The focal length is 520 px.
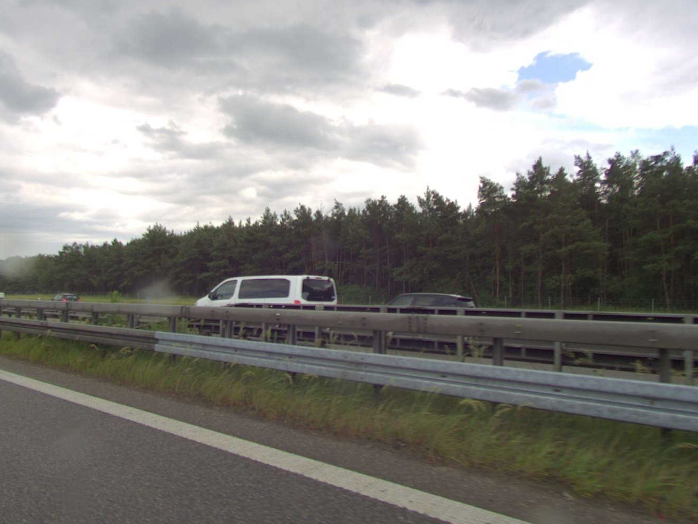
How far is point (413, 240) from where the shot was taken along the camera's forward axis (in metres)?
53.7

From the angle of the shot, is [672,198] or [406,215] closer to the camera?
[672,198]

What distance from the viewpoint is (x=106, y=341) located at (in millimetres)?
8740

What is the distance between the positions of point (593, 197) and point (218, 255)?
48.3m

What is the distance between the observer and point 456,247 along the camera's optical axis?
171ft

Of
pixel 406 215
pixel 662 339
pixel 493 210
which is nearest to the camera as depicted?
pixel 662 339

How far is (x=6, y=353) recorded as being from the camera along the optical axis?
1051 centimetres

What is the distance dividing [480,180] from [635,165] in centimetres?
1630

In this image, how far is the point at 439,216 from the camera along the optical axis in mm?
54630

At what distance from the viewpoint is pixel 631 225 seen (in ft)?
162

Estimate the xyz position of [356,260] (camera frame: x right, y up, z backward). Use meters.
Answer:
(0.87, 0.09, -65.84)

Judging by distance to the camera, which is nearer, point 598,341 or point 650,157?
point 598,341

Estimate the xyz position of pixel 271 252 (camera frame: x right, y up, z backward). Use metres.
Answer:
(-9.82, 1.24, -65.33)

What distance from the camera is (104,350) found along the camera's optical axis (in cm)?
1024

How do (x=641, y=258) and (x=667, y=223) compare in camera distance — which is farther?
(x=667, y=223)

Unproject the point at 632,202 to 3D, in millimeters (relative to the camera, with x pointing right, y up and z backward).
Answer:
(25971, 5318, -51445)

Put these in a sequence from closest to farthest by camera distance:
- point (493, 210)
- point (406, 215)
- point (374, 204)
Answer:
point (493, 210) < point (406, 215) < point (374, 204)

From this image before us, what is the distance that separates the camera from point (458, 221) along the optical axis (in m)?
55.1

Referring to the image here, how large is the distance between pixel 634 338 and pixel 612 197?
5536 cm

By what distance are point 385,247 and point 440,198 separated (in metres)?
7.67

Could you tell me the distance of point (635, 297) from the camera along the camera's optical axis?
160 feet

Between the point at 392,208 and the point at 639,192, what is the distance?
24156mm

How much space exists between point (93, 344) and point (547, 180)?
45935 mm
